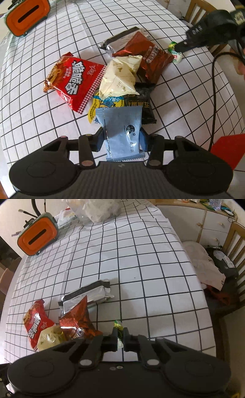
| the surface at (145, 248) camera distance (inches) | 10 |
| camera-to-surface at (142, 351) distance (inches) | 3 |
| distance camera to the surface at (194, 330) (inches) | 7 |
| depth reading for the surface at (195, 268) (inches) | 19 |
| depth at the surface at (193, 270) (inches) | 8 |
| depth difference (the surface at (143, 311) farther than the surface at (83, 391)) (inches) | 7 |
